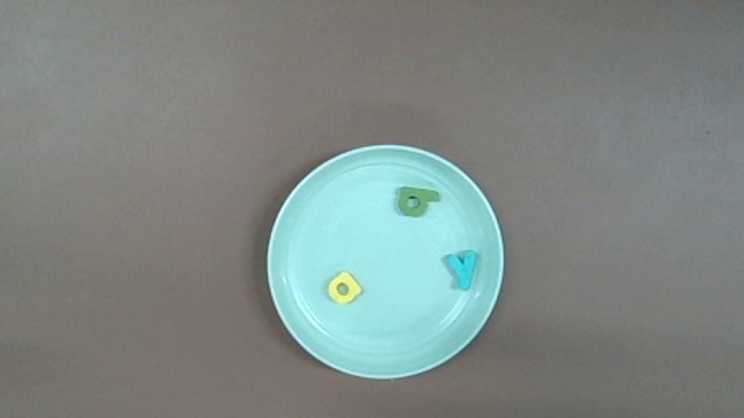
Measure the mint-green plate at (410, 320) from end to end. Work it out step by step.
True size ≈ 19.8 cm
Edge pixels: (268, 262), (502, 262)
Size in pixels = 502 − 268 = 234 px
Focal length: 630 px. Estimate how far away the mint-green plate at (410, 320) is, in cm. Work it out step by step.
Depth = focal length × true size / size in pixels = 630 × 19.8 / 234 = 53.3 cm
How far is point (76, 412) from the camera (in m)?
0.578
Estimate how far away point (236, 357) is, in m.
0.566
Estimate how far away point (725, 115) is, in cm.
52.5
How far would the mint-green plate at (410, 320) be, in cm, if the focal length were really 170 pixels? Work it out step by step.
Depth = focal length × true size / size in pixels = 170 × 19.8 / 234 = 14.4 cm
